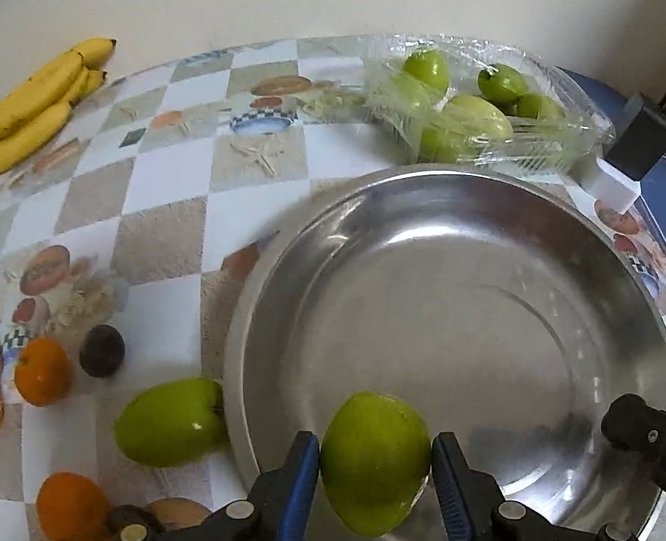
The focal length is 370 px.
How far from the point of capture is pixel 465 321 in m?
0.183

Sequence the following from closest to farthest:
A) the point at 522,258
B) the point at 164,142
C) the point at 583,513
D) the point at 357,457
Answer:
the point at 357,457
the point at 583,513
the point at 522,258
the point at 164,142

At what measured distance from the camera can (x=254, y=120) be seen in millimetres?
271

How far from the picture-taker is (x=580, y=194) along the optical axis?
9.77 inches

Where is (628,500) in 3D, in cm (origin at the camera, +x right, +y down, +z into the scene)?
(15.0, 10.9, 11.1)

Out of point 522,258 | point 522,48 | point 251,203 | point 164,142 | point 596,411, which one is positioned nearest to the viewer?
point 596,411

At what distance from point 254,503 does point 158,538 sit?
2.7 cm

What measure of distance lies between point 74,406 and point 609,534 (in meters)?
0.238

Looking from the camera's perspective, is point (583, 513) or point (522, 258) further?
point (522, 258)

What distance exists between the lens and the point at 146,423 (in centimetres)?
12.6

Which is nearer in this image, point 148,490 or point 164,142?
point 148,490

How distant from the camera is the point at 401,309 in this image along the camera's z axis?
18.5cm

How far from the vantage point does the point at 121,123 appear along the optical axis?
0.290m

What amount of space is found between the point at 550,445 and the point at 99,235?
1.005ft

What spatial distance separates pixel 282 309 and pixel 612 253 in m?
0.193

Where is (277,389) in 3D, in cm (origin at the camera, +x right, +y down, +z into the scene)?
(-2.5, 5.0, 15.0)

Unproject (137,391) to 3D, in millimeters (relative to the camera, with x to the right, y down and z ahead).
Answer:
(-104, 57, 163)

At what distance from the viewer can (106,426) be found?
0.152 metres

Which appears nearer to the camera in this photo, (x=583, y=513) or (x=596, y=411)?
(x=583, y=513)

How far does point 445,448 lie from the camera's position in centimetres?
9.8

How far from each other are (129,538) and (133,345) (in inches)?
5.34

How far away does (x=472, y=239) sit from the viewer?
8.18 inches

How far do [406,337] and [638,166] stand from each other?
0.806 feet
